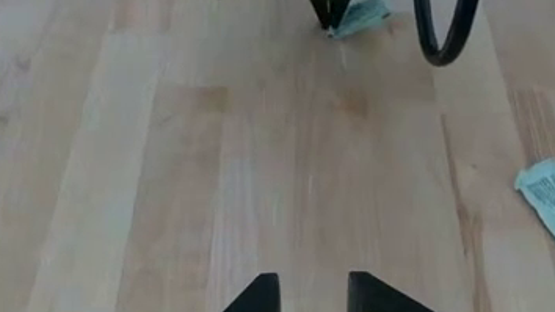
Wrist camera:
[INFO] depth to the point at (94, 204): 29.2cm
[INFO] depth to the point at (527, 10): 39.5cm
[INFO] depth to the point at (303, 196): 29.7cm
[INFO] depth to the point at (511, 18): 38.9cm
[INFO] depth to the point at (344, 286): 26.5cm
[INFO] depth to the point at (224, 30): 38.0cm
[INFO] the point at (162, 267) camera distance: 27.0cm
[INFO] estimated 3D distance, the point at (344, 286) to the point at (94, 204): 15.0cm
